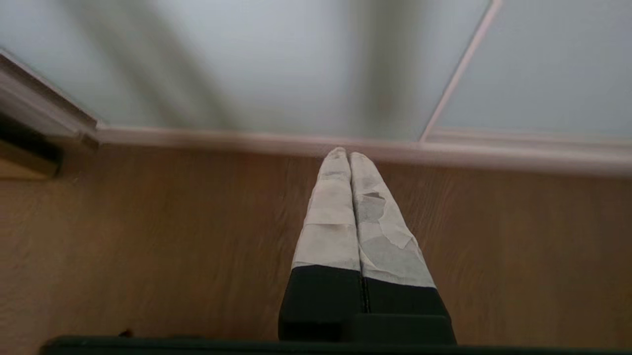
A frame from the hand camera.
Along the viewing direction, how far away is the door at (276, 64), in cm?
54.8 centimetres.
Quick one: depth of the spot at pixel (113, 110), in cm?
75.9 centimetres.
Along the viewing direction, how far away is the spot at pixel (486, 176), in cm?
83.2 centimetres.
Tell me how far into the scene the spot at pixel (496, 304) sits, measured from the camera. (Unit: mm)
737 millimetres.
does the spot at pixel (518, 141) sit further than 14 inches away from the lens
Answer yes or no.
Yes.
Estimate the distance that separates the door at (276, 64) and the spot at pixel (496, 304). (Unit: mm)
715 millimetres.
